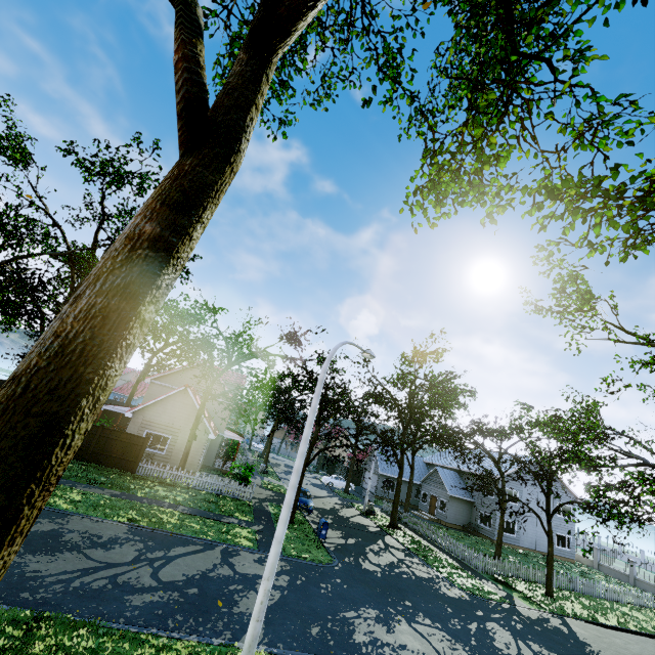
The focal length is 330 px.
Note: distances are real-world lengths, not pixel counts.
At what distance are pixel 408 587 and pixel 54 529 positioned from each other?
15263 millimetres

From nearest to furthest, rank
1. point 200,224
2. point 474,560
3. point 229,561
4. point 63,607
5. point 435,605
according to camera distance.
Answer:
point 200,224
point 63,607
point 229,561
point 435,605
point 474,560

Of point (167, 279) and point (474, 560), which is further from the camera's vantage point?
point (474, 560)

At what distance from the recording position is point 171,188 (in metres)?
4.96

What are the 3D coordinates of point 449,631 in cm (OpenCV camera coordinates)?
(465, 1157, 1245)

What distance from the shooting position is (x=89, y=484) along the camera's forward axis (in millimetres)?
17531

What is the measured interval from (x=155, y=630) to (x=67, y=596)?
8.49 ft

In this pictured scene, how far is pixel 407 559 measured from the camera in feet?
67.2

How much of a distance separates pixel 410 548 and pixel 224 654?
18.7m

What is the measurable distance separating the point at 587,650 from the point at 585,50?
22562mm

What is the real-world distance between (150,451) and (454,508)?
32018 millimetres

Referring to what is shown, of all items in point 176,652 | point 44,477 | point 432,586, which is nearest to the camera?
point 44,477

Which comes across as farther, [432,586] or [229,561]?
[432,586]

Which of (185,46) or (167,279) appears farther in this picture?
(185,46)

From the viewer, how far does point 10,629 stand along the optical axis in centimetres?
691

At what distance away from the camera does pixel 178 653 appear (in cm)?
762

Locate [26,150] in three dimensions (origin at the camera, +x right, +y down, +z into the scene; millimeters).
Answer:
(-24101, -14117, 26188)

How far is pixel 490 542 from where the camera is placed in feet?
108

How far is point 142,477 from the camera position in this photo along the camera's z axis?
2116cm

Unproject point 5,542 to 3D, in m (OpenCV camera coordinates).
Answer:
(-3.42, 2.29, 3.48)

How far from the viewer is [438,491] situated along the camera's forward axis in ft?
128

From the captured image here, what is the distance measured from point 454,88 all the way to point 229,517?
3024 cm

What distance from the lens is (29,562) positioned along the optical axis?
9.58 meters
